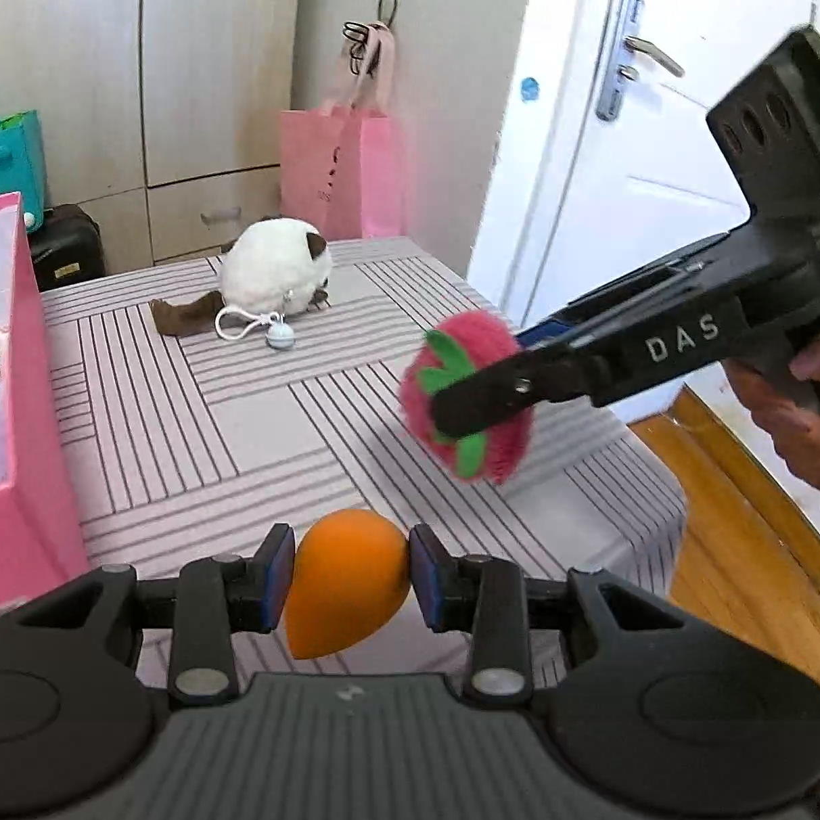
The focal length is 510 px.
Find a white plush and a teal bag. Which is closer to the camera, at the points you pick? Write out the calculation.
White plush: at (270, 270), depth ≈ 33.8 cm
Teal bag: at (7, 147), depth ≈ 58.9 cm
Comparison: 33.8 < 58.9
Closer: white plush
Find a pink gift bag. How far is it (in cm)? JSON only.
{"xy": [338, 151], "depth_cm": 77.9}
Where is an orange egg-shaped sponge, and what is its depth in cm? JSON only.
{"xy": [349, 581], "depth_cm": 14.6}
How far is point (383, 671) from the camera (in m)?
0.20
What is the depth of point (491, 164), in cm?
59.7
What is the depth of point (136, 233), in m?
1.02
